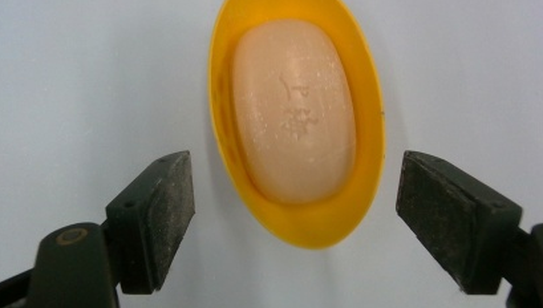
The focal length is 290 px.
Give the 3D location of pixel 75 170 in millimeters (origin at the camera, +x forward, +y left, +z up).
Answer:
(176, 120, -10)

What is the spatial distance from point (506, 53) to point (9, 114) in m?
0.318

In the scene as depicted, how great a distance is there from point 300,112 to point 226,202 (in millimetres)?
75

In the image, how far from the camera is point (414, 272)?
0.176 m

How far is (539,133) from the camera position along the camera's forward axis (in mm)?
184

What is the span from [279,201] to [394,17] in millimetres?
143

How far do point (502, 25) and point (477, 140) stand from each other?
0.079 metres

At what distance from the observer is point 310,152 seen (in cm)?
13.9

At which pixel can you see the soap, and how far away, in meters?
(294, 120), 0.138 meters

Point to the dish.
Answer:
(363, 94)

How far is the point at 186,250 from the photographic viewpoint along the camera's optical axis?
174mm

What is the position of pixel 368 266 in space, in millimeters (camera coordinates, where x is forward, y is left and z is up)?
(176, -59, -69)

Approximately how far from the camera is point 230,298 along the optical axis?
0.173 metres

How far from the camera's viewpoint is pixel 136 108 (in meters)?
0.179

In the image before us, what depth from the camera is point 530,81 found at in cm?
18.6

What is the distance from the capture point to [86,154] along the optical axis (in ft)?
0.580
